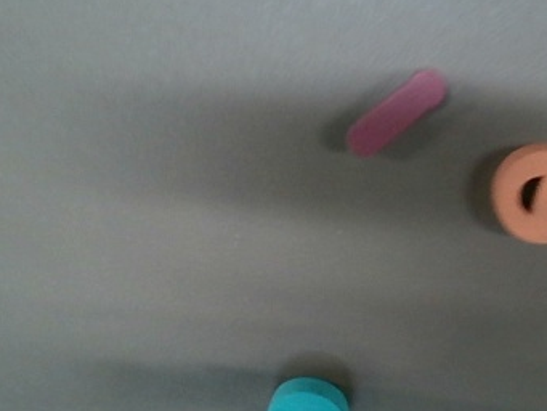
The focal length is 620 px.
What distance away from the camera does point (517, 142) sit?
154 millimetres

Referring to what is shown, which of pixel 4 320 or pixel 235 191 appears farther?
pixel 4 320

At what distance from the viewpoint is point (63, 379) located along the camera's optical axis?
0.20 m

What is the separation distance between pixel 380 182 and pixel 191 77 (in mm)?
56

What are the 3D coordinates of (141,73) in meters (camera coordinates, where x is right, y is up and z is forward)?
(-0.033, 0.034, 0.166)

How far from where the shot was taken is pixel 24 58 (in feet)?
0.56

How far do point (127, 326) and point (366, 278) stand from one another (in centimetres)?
7.2

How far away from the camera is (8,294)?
193 millimetres

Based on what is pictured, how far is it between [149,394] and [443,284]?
0.10 meters

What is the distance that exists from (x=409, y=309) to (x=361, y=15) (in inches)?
3.19

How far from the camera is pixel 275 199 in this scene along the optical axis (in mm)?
170

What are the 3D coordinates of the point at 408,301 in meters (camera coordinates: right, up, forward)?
(0.038, -0.027, 0.172)

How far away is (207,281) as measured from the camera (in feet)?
0.59

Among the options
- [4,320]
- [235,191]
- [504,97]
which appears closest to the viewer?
[504,97]

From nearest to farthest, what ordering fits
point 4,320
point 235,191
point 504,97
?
point 504,97, point 235,191, point 4,320

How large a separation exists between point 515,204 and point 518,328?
0.04 m

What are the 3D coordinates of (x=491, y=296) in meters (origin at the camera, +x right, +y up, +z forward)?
(0.061, -0.025, 0.168)

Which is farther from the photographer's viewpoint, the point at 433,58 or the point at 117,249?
the point at 117,249

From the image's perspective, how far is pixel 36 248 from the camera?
0.614ft

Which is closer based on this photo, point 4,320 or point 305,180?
point 305,180

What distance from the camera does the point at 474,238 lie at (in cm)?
16.4

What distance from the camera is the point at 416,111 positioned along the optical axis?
5.96 inches
